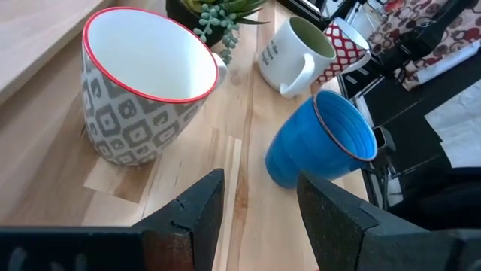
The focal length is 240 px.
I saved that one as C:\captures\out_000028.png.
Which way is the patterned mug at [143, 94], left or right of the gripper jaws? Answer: left
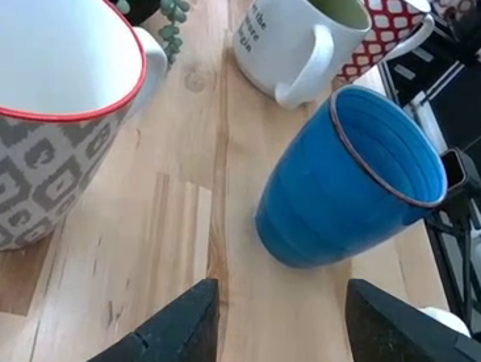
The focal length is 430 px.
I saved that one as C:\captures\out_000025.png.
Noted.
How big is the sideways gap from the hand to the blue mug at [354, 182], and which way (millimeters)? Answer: right 42
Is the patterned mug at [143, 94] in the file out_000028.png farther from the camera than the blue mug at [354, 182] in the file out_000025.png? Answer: no
